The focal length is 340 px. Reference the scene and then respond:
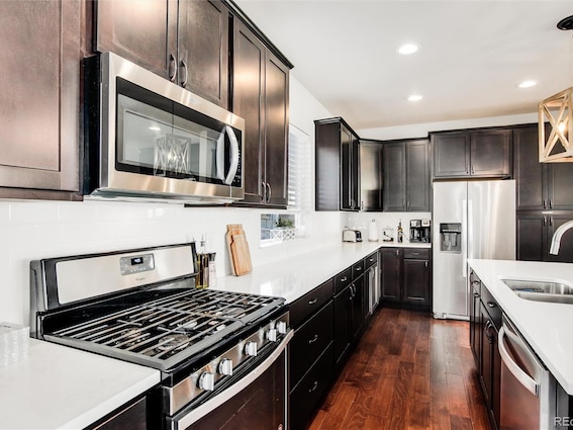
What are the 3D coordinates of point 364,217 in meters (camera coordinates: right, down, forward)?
(1.26, 0.03, 5.52)

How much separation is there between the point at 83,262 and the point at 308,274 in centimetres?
146

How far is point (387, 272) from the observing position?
16.0 ft

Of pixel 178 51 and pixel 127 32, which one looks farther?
pixel 178 51

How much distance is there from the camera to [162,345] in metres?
1.10

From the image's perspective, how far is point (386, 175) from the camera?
515 centimetres

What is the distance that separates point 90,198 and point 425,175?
4646 mm

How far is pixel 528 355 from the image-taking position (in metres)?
1.31

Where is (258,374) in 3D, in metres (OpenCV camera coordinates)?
(-0.11, 0.63, 1.37)

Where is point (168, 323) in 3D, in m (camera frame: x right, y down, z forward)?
(-0.45, 0.41, 1.32)

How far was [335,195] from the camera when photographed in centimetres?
397

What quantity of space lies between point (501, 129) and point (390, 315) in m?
2.85

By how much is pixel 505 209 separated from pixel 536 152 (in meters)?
0.88

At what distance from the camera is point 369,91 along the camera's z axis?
12.4ft

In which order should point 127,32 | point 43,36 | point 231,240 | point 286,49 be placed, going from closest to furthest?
point 43,36, point 127,32, point 231,240, point 286,49

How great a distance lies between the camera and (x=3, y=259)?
45.5 inches

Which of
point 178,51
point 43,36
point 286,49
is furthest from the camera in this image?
point 286,49

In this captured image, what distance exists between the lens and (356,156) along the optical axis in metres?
4.67

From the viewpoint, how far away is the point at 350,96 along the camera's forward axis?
13.0ft

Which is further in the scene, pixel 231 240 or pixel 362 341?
pixel 362 341

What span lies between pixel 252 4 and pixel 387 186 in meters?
3.54

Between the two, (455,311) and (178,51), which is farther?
(455,311)

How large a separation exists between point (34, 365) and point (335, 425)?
185 centimetres
